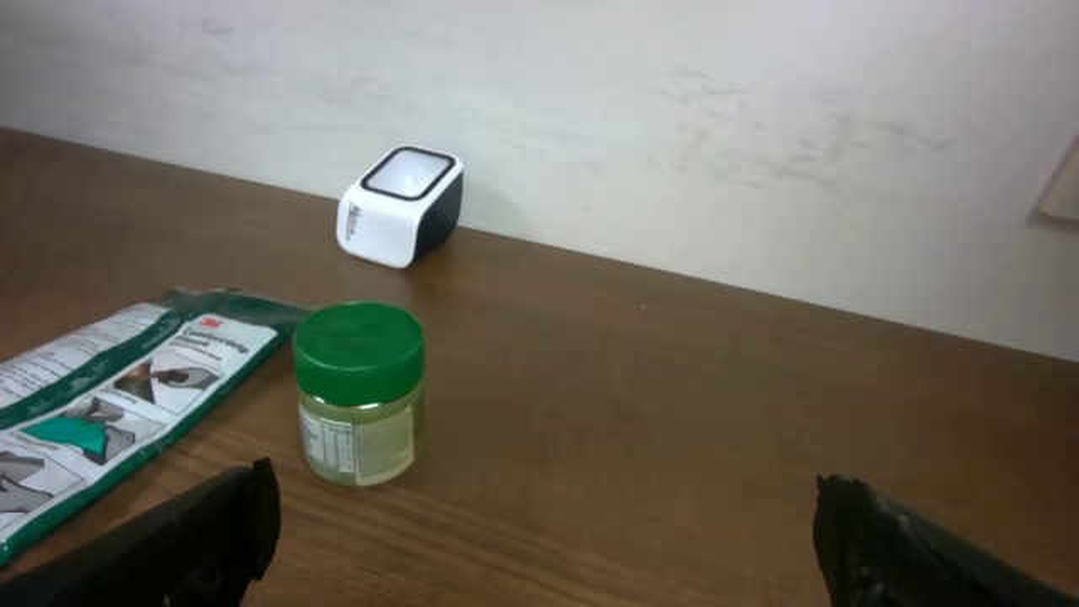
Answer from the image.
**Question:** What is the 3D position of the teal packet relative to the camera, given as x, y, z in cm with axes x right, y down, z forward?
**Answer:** (-24.8, 5.4, 31.5)

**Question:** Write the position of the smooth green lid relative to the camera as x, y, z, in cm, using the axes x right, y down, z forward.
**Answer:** (-8.9, 2.1, 27.7)

